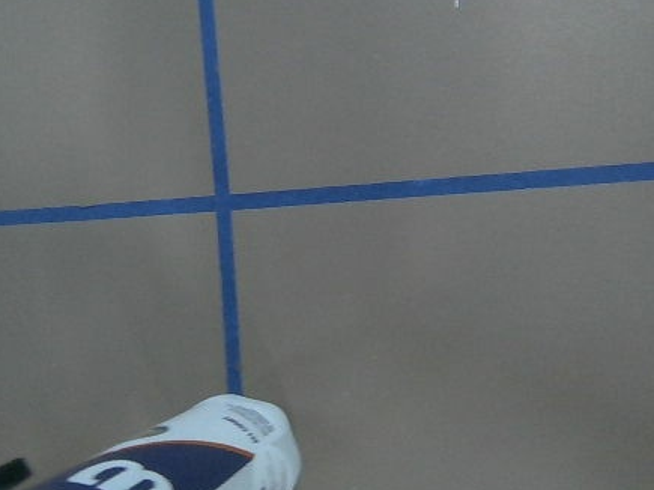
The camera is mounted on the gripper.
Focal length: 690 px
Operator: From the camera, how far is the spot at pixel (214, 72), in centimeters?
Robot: about 44.0 cm
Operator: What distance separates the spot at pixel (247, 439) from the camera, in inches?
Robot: about 14.0 in
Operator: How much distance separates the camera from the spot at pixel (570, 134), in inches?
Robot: about 15.5 in
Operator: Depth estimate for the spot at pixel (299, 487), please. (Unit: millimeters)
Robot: about 428 mm
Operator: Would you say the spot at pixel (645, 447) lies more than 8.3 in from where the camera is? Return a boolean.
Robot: true
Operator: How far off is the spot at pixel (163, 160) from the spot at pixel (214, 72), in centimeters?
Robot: about 6.5 cm
